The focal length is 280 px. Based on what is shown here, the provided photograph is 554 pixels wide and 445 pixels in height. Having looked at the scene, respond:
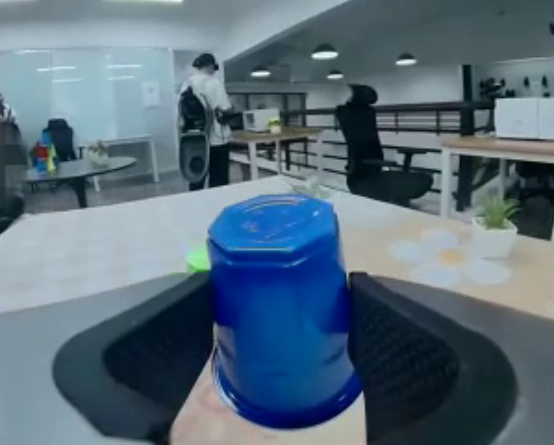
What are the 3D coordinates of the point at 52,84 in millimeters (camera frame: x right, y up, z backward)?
(-3817, 2042, -3550)

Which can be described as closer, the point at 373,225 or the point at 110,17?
the point at 373,225

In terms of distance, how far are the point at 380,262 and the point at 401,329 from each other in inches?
13.63

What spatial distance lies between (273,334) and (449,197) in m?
1.91

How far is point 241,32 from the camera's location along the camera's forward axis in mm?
4129

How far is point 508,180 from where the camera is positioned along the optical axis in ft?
8.08

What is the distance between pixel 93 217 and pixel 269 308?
665 millimetres

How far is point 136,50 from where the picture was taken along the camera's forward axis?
3.97 meters

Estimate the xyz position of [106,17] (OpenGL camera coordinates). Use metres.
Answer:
(-2.991, 3.262, -3.447)

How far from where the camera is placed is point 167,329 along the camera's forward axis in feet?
0.27

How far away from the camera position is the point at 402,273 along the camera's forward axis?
1.212 ft

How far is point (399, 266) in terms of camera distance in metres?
0.39

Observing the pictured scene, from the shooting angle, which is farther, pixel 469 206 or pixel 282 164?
pixel 282 164

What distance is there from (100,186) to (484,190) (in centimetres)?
525.2

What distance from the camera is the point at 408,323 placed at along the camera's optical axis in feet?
0.25

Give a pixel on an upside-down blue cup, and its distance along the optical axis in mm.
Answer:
(280, 303), 93 mm

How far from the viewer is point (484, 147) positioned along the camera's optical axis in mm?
1343

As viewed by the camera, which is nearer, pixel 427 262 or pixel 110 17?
pixel 427 262
